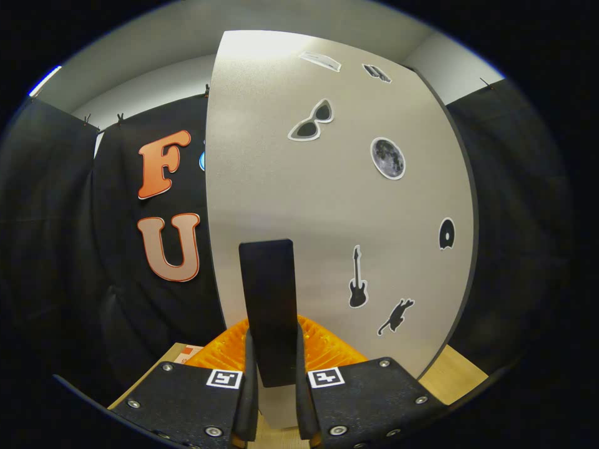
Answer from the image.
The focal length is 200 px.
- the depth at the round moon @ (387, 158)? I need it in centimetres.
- Approximately 18.4 cm
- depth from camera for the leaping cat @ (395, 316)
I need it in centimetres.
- Approximately 18.9 cm
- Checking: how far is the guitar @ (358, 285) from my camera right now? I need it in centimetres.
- Approximately 18.0 cm
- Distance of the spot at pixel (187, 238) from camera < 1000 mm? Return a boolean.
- True
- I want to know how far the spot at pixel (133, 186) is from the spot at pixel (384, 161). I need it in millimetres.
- Approximately 885 mm
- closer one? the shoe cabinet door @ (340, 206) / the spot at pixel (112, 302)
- The shoe cabinet door @ (340, 206)
